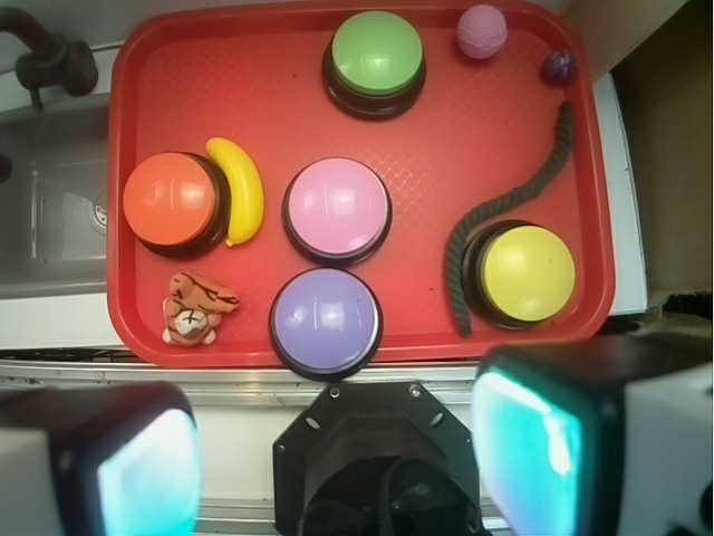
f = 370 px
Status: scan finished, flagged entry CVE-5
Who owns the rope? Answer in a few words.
Can't tell from the photo.
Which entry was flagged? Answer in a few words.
CVE-5
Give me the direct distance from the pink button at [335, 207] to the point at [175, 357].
approximately 7.2 in
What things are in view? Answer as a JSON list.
["red tray", "green button", "orange button", "pink button", "purple button", "yellow button", "toy banana", "dark rope", "pink ball", "dark purple ball", "small brown and orange toy", "sink", "faucet"]
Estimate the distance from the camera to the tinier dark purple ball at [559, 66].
approximately 12.2 in
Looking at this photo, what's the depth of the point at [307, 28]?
approximately 13.1 in
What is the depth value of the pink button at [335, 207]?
approximately 11.5 in
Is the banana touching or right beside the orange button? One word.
Yes
